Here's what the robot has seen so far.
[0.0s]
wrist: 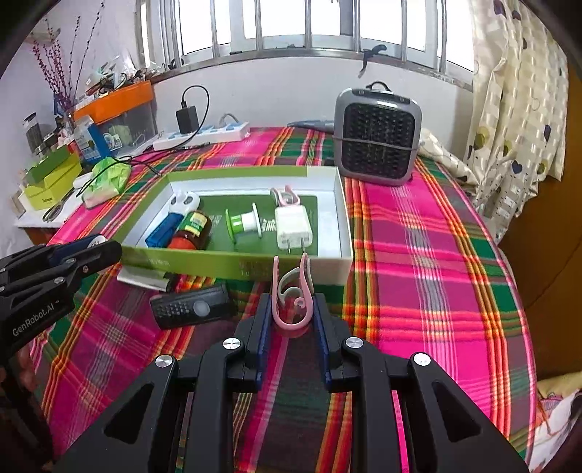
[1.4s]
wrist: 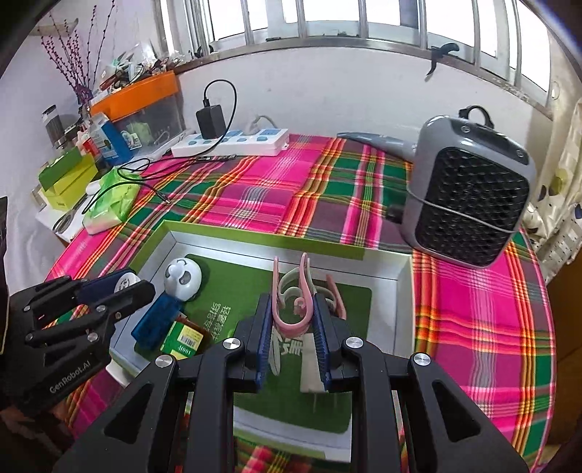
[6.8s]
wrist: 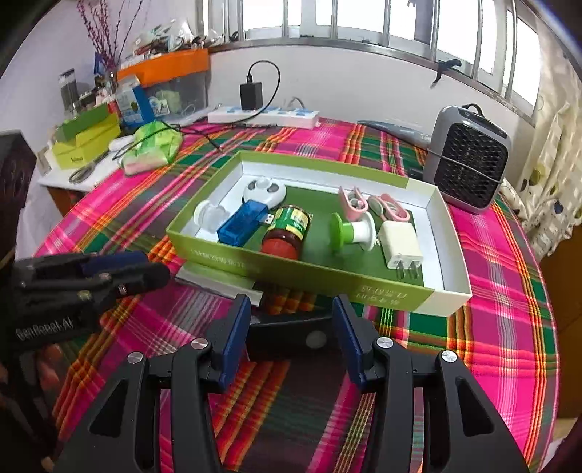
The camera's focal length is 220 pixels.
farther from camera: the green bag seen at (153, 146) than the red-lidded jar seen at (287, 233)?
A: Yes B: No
A
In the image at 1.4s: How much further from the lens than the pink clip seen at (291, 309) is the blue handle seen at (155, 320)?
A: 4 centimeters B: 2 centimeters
A
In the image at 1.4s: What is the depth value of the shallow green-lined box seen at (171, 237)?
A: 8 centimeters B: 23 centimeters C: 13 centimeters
B
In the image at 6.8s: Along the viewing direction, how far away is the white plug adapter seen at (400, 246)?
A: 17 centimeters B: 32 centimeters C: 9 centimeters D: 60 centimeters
A
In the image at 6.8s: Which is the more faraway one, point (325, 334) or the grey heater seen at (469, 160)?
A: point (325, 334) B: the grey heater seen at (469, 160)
B
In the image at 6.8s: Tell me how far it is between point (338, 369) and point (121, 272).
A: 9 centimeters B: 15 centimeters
B
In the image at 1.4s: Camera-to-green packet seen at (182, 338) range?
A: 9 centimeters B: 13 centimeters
B
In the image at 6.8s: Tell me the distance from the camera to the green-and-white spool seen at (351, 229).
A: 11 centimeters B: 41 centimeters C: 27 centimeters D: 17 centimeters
D
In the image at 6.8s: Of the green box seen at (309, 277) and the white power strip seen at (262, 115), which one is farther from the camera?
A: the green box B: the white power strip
B
